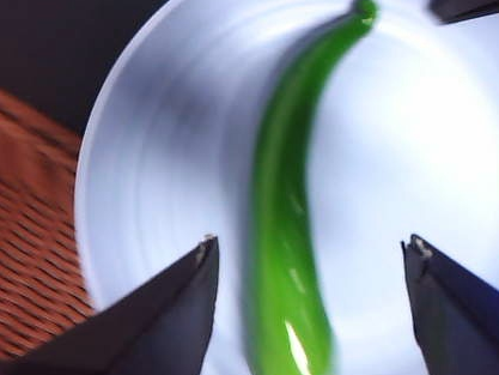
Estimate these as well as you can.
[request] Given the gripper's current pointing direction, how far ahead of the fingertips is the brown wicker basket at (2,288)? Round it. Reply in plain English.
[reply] Roughly 12 cm ahead of the tips.
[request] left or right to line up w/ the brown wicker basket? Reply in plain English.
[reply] left
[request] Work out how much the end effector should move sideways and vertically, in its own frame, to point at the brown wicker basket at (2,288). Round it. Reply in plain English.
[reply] It's 16 cm to the left and 9 cm down.
